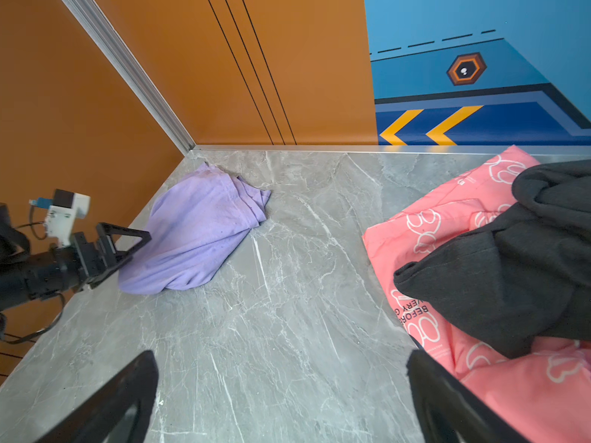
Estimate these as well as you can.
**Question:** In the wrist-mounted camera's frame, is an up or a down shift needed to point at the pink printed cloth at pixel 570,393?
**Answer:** down

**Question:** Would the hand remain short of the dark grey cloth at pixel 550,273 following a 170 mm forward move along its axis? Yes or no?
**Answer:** No.

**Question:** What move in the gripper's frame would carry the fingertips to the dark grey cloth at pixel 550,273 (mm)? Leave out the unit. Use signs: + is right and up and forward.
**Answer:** 242, -56, 117

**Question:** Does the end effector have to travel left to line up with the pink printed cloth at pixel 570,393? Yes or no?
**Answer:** No.

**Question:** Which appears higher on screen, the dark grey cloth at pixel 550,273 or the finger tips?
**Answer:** The dark grey cloth at pixel 550,273.

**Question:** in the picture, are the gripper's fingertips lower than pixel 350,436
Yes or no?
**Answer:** No.

